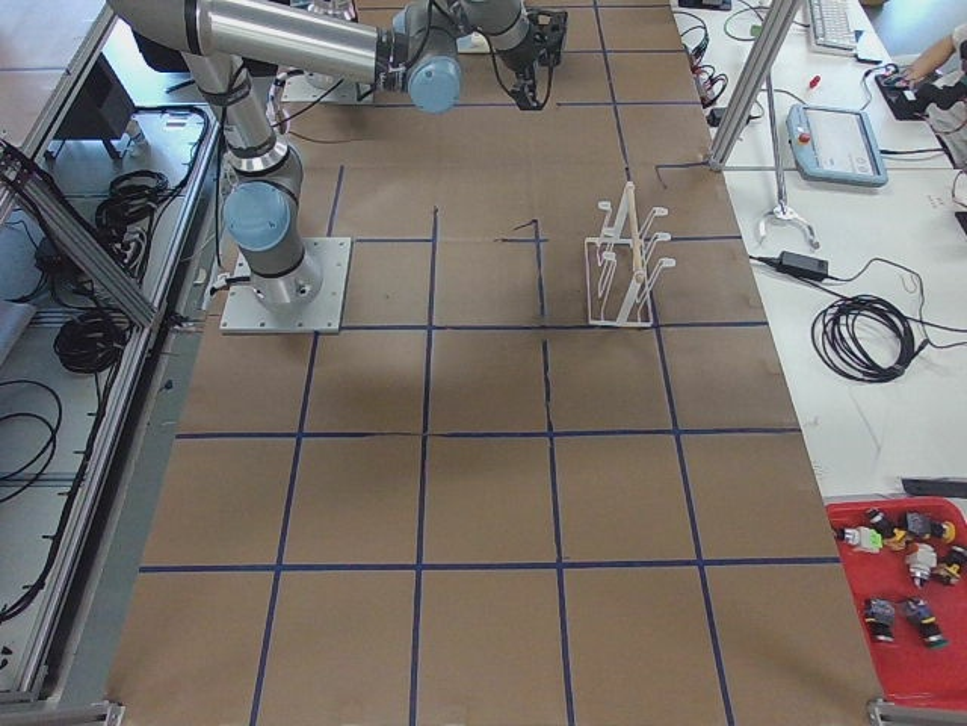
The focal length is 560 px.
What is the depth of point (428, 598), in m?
0.92
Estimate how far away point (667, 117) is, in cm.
150.3
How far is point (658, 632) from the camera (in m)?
0.89
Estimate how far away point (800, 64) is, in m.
1.75
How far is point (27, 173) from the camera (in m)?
1.43
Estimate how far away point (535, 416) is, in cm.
107.7
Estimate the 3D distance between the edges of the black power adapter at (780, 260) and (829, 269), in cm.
11.2
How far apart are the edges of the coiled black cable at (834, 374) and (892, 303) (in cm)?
23.5
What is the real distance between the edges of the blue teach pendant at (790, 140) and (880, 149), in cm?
23.8
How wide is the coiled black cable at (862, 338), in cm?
20.4
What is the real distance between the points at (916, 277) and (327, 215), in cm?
141.2
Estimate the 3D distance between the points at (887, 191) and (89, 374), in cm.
246.5
